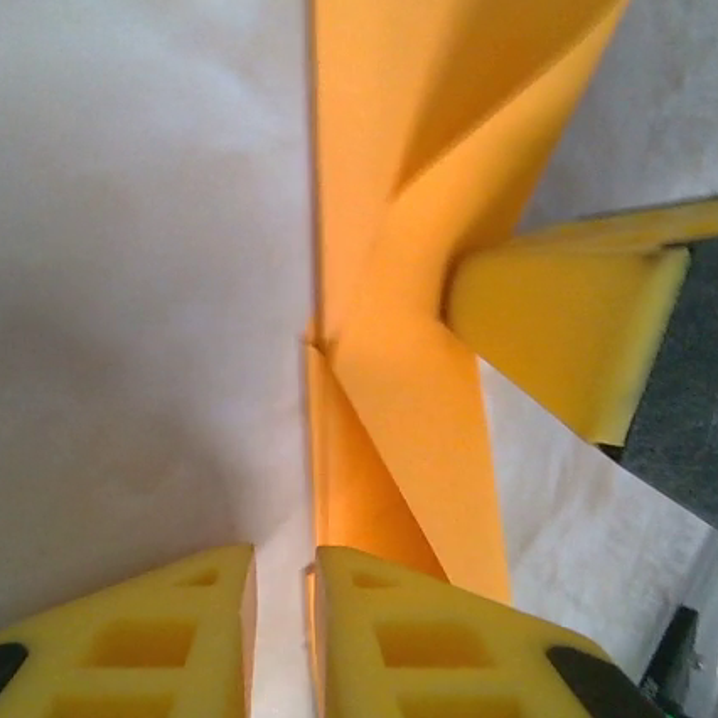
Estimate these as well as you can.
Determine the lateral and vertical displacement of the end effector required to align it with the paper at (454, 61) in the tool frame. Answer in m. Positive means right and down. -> [0.029, -0.065]
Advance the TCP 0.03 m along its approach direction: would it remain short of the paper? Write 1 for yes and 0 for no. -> 1
